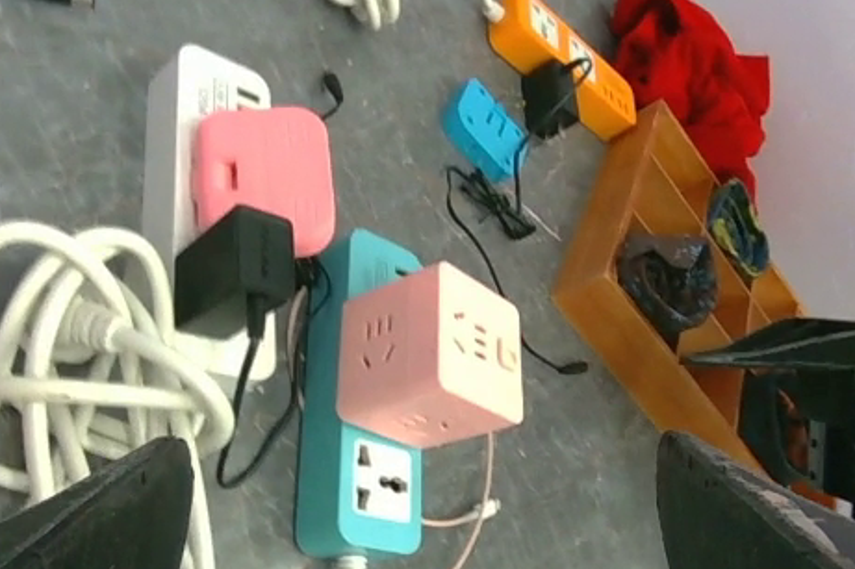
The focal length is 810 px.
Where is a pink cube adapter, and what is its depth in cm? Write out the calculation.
Pixel: (431, 330)
Edges: (342, 355), (520, 355)
Apparent span = 520 − 342 = 178 px
Actual span ≈ 7.8 cm
Distance = focal length × actual span ÷ apparent span = 810 × 7.8 ÷ 178 = 35.5 cm
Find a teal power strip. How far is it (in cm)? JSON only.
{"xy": [360, 469], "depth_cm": 35.7}
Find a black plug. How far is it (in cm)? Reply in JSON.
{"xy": [234, 275], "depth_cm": 28.6}
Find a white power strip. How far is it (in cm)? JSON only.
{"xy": [201, 84], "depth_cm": 36.3}
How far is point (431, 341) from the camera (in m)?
0.324
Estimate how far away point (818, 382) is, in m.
0.464
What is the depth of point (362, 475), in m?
0.356
